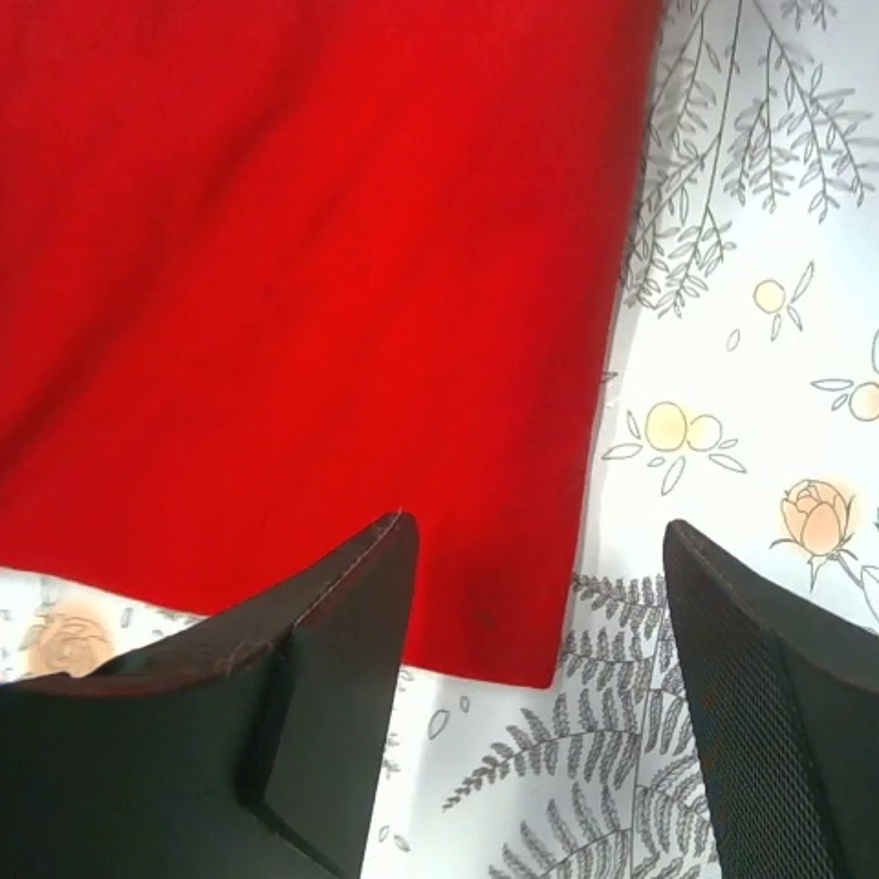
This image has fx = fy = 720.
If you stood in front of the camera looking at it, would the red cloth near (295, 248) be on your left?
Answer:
no
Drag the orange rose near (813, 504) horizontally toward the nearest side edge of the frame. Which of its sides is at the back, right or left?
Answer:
left
